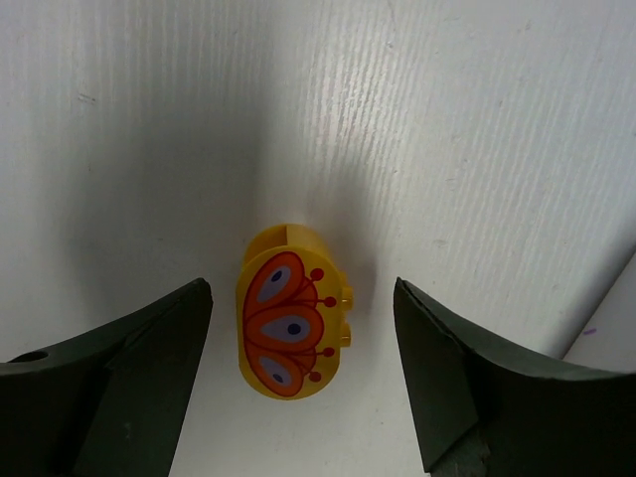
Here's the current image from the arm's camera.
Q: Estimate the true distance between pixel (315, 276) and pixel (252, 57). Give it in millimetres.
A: 84
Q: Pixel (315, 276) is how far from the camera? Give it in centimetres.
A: 13.7
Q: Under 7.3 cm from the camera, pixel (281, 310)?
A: no
